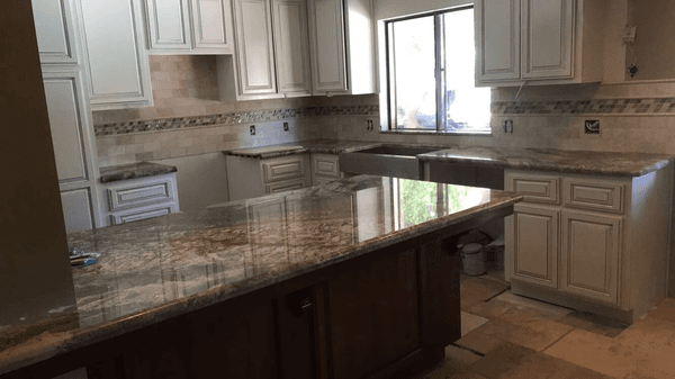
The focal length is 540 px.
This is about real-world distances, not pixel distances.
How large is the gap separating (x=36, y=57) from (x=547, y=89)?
3.49 metres

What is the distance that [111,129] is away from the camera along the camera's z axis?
448cm

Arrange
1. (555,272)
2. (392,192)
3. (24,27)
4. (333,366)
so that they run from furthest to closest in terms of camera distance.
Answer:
1. (555,272)
2. (392,192)
3. (333,366)
4. (24,27)

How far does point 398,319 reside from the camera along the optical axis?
240cm

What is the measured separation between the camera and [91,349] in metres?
1.29

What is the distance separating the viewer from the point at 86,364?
50.9 inches

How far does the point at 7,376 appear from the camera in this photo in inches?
45.5

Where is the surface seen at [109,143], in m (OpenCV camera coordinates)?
(-1.88, -0.38, 4.47)

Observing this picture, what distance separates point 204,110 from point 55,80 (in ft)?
5.58

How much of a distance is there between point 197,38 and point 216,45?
0.62ft

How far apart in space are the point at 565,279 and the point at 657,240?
0.62 m

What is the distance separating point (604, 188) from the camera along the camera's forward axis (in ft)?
10.2

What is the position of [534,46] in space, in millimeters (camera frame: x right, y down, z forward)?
(1294, -937, 3549)

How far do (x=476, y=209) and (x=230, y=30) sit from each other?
127 inches

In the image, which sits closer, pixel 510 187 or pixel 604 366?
pixel 604 366

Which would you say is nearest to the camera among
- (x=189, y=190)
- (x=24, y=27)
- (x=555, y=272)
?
(x=24, y=27)

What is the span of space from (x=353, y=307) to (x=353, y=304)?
0.5 inches

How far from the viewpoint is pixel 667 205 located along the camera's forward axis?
11.2 ft

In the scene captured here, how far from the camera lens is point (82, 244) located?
6.70ft

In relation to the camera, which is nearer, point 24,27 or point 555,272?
point 24,27

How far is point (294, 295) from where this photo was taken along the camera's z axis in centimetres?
192

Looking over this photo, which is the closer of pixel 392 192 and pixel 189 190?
pixel 392 192

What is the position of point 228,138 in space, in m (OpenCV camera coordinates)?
(-1.05, -0.49, 5.23)
